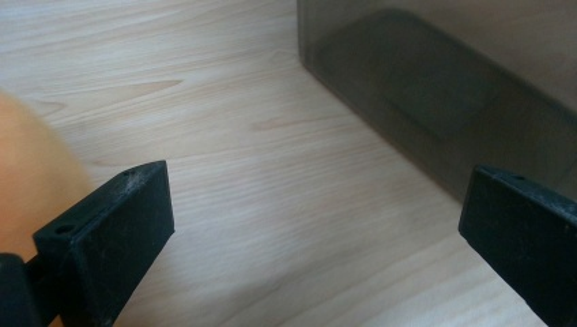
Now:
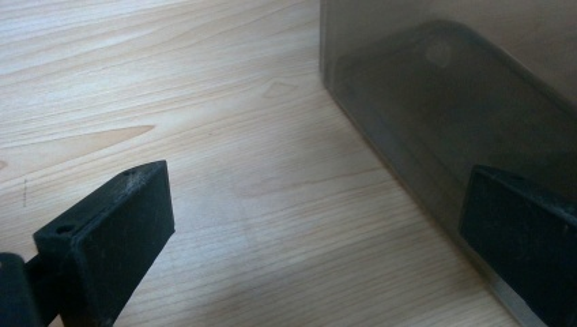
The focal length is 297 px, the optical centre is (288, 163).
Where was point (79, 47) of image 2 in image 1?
[116, 22]
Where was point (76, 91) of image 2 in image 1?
[117, 55]
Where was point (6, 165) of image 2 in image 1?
[65, 106]
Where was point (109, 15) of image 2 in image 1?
[139, 0]
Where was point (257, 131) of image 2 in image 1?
[265, 85]
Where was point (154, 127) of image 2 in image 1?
[182, 81]
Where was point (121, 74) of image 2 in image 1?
[153, 43]
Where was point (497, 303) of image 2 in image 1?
[447, 201]
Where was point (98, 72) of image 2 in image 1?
[134, 42]
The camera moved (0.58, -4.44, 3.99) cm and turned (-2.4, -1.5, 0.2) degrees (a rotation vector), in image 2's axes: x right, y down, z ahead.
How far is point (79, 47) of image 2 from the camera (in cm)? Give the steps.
Same point in image 1: (116, 22)
Lens distortion: small
Corrected for the turn = (116, 22) rotated by (2.4, 1.5, -0.2) degrees = (122, 9)
Disparity in x = 122 - 79 = 43 px
Pixels from centre = 122 - 288 = -166 px
Depth = (focal length × move right - pixels from centre × move ahead) / disparity = (297 × 0.58 - (-166) × 3.99) / 43 = (172.26 - (-662.34)) / 43 = 834.6 / 43 = 19.4 cm
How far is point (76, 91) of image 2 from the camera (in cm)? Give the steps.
Same point in image 1: (117, 55)
Lens distortion: small
Corrected for the turn = (117, 55) rotated by (2.4, 1.5, -0.2) degrees = (124, 43)
Disparity in x = 124 - 76 = 48 px
Pixels from centre = 124 - 288 = -164 px
Depth = (focal length × move right - pixels from centre × move ahead) / disparity = (297 × 0.58 - (-164) × 3.99) / 48 = (172.26 - (-654.36)) / 48 = 826.62 / 48 = 17.2 cm
